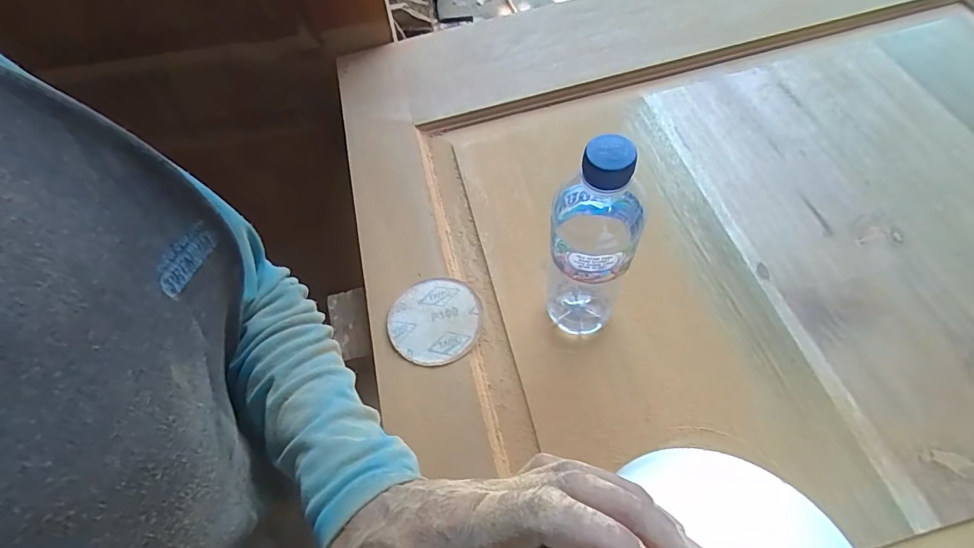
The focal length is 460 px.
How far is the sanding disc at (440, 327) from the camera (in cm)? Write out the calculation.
Opposite edges: (386, 322), (480, 322)
Actual span: about 9.7 cm
Span in pixels = 480 - 386 = 94 px
Distance = focal length * actual span / span in pixels = 460 * 9.7 / 94 = 47.5 cm
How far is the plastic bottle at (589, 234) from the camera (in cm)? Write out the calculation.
Opposite edges: (604, 134), (589, 334)
Actual span: about 16.5 cm
Span in pixels = sqrt((604 - 589)^2 + (334 - 134)^2) = 201 px
Distance = focal length * actual span / span in pixels = 460 * 16.5 / 201 = 37.8 cm
